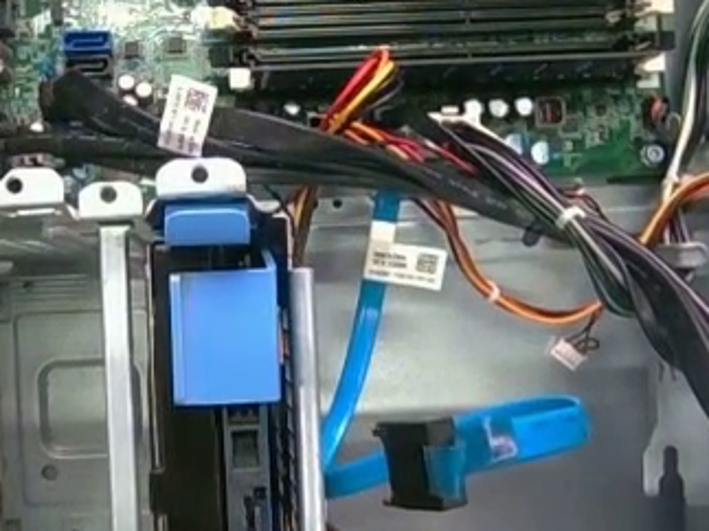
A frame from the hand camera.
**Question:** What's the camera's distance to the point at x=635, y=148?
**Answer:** That's 13.0 in.

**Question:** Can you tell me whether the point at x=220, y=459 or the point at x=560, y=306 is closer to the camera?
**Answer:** the point at x=220, y=459

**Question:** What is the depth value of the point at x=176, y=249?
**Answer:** Roughly 6.7 in from the viewpoint.

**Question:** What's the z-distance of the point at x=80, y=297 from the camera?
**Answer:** Its depth is about 12.1 in.

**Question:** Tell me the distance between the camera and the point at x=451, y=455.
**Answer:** The point at x=451, y=455 sits about 8.3 in away.

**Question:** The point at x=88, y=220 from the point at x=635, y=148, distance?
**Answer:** Roughly 8.9 in.

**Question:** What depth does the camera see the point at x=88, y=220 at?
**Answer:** Close to 6.6 in.

